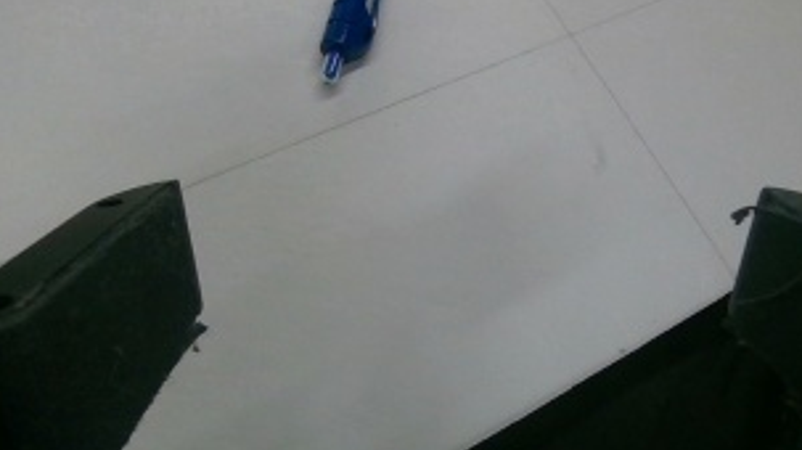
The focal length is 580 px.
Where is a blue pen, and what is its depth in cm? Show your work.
Position in the image: (353, 17)
Edge pixels: (336, 6), (376, 19)
Apparent size = √((376 − 336)² + (19 − 6)²) = 42 px
Actual size ≈ 1.4 cm
Depth = focal length × actual size / apparent size = 580 × 1.4 / 42 = 19.3 cm
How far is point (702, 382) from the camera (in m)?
0.181
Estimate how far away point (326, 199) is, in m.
0.179
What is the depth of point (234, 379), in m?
0.159
